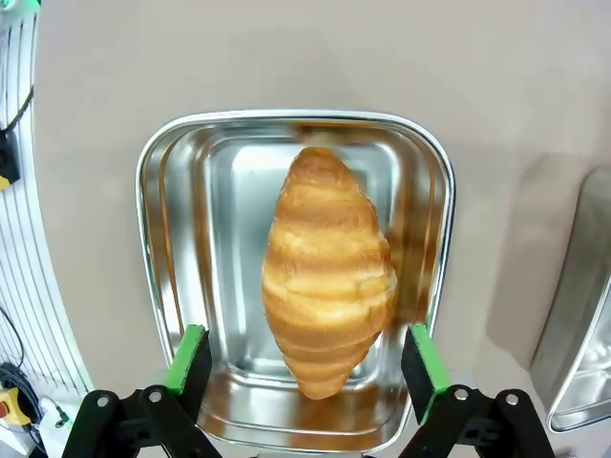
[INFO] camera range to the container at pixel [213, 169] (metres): 0.18
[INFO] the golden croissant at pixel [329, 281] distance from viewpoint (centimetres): 15
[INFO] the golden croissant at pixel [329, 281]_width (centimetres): 6
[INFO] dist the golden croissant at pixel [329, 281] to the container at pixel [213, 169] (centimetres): 9
